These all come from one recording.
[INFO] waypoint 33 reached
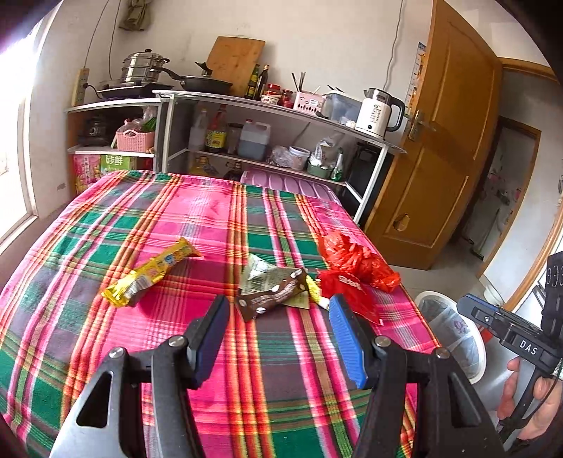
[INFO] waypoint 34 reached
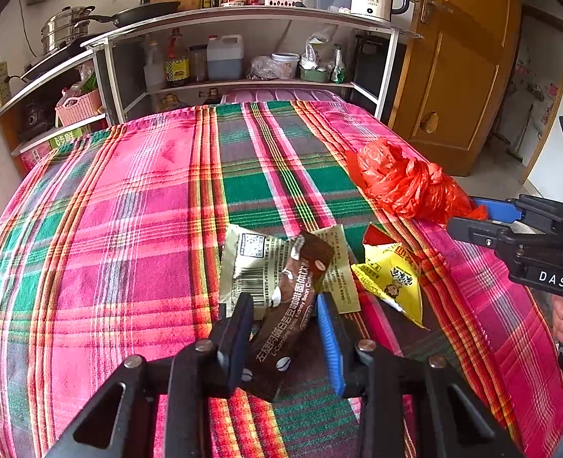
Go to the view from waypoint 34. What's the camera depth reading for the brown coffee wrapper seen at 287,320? 109 mm.
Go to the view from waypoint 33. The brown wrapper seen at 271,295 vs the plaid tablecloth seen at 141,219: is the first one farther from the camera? No.
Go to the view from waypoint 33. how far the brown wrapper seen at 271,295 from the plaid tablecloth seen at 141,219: 228 mm.
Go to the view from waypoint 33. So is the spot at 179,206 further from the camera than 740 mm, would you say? No.
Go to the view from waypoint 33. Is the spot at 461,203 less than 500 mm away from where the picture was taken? No.
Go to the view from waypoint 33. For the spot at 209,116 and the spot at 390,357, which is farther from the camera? The spot at 209,116.
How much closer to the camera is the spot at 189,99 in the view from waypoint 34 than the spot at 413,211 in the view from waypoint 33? 152 mm.
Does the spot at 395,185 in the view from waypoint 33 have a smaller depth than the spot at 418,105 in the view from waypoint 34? No.
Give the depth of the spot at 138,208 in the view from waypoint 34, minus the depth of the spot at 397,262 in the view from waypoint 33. -1180 mm.
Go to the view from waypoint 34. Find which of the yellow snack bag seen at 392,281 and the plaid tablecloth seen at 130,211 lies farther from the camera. The plaid tablecloth.
